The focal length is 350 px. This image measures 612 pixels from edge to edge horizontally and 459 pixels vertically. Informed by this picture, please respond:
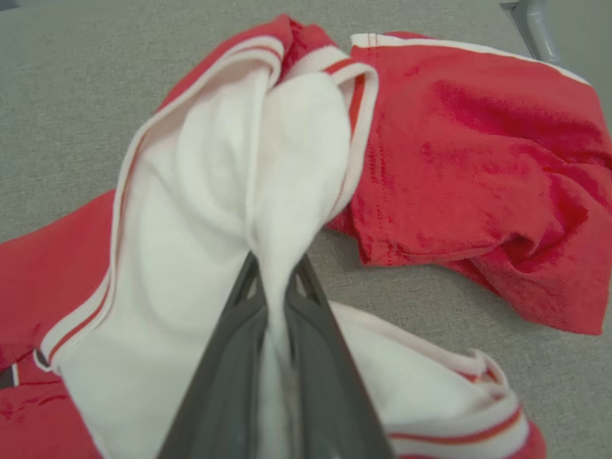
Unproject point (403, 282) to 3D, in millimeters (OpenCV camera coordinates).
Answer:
(55, 31, 209)

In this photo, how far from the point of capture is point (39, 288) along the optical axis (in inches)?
6.57

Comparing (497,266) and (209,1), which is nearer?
(497,266)

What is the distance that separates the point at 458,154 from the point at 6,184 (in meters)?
0.27

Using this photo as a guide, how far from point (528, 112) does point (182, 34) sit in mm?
232

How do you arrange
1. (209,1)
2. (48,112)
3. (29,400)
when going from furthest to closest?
(209,1)
(48,112)
(29,400)

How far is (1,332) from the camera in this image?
164mm

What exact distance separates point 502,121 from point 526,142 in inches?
0.65

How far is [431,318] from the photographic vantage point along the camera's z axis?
0.21 m

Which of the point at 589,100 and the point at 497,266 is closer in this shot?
the point at 497,266

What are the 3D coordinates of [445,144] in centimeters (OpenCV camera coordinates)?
(7.2, -4.5, 19.2)

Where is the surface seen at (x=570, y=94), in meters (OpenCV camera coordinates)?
(0.149, -0.077, 0.210)

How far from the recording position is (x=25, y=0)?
0.27m

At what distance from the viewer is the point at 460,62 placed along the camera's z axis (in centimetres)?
20.6

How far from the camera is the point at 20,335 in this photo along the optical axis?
164 millimetres

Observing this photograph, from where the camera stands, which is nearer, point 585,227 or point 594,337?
point 585,227

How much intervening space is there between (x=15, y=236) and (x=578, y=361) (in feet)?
1.11

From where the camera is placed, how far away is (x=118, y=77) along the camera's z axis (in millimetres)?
227

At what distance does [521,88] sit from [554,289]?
0.11 metres

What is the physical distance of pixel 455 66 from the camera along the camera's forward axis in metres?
0.20

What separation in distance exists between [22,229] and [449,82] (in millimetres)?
258

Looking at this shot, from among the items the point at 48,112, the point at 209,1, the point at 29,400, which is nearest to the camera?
the point at 29,400

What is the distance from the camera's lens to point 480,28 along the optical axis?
0.29m
